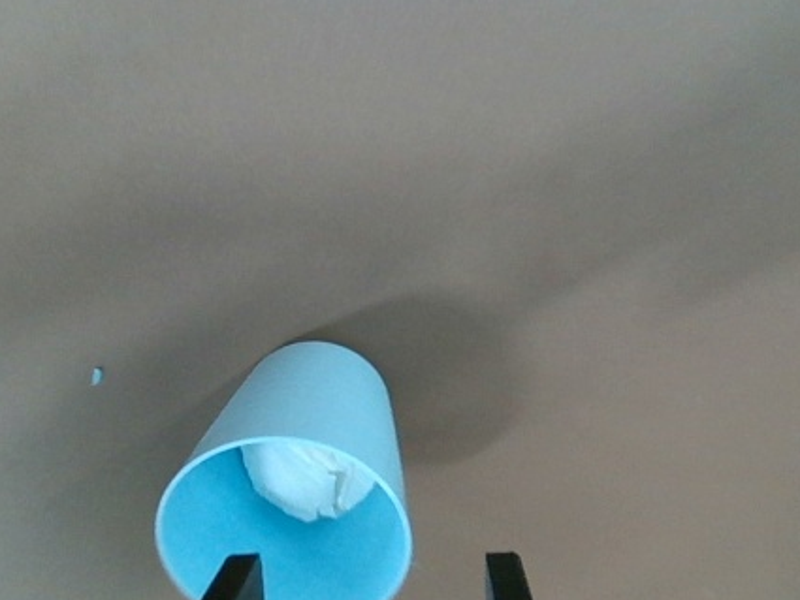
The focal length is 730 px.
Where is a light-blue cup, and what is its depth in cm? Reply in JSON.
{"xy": [332, 570], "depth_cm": 24.0}
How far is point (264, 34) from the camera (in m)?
0.24
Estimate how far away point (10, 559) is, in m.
0.33
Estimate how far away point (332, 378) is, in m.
0.24
